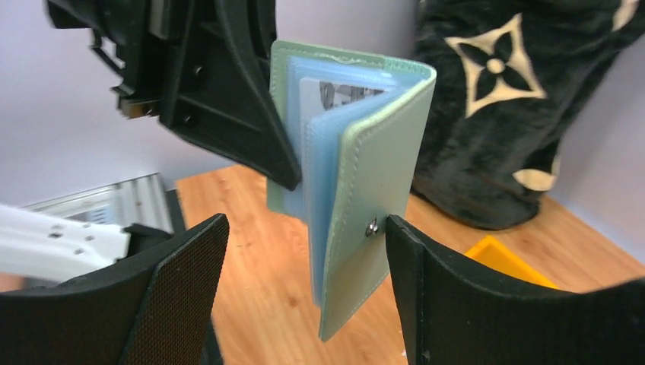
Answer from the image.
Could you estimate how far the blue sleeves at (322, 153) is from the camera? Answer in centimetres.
11.2
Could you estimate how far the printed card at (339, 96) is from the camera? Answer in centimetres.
15.0
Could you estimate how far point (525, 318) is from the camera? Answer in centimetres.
4.9
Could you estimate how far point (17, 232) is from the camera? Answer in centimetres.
30.7
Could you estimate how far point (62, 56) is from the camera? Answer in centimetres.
48.2
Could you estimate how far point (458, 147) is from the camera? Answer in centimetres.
52.6
